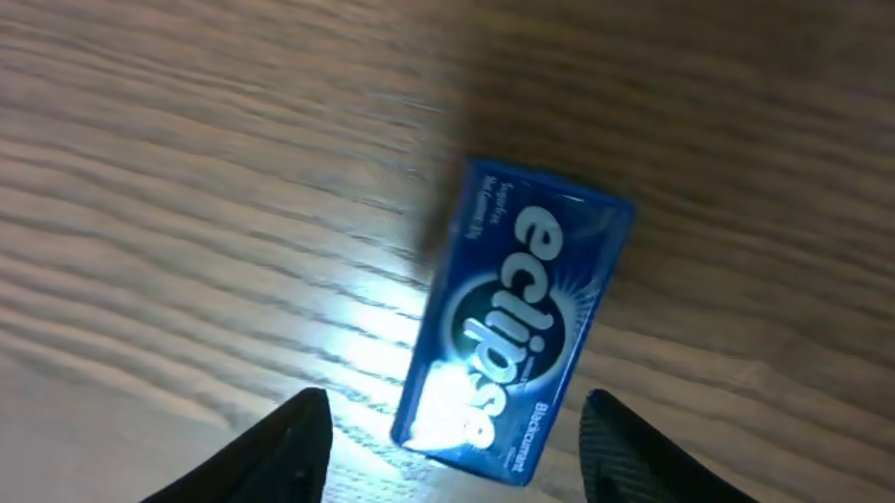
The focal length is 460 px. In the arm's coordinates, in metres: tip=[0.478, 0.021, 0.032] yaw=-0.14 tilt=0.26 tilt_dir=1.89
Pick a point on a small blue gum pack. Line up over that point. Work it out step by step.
Small blue gum pack: pixel (518, 322)
Going straight down, the gripper lands at: (455, 375)
Error right in the image ≈ 0.015 m
Error up in the image ≈ 0.015 m
Image right, in the arm's axes = (cos(yaw), sin(yaw)) = (cos(-0.14), sin(-0.14)) = (0.990, -0.140)
Image up, in the arm's axes = (-sin(yaw), cos(yaw)) = (0.140, 0.990)
Move = error right * image right + error up * image up = 0.015 * (0.990, -0.140) + 0.015 * (0.140, 0.990) = (0.017, 0.013) m
Goal = tip + move = (0.478, 0.021) + (0.017, 0.013) = (0.495, 0.034) m
Distance to move = sqrt(0.017^2 + 0.013^2) = 0.021 m
Already lined up (within 0.02 m)? 0.021 >= 0.02, so no
